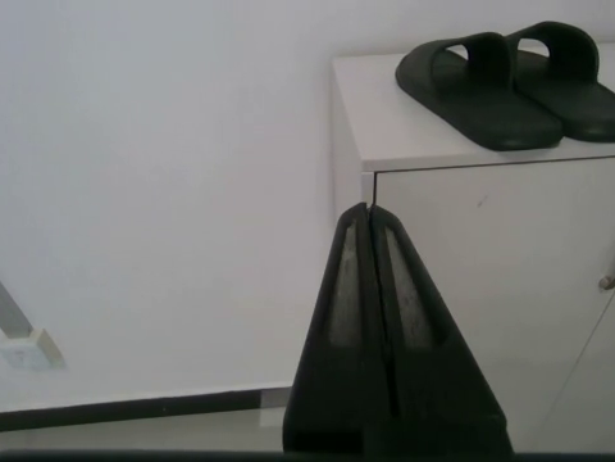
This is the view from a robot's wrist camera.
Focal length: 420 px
Operator: In this picture, how far from the camera is the spot at (501,354)? Measure in cm. Just the number.
Robot: 46.7
Operator: The spot at (470,107) from the spot at (96,191), distance? Measure in cm. Just the number.
Robot: 55.4
Operator: Estimate the distance from the camera to the spot at (500,249). Measure in cm. Just the number.
Robot: 35.8
Operator: Work out how far the spot at (96,191) is from the camera's viewpoint. Measure in cm. Just the number.
Robot: 65.1
Operator: Check whether the distance from the camera to the spot at (470,107) is below 20 centimeters. Write 1 for yes and 0 for no.
Robot: 0
Operator: Need to know the nearer one: the spot at (538,159) or the spot at (251,125).
Robot: spot at (538,159)
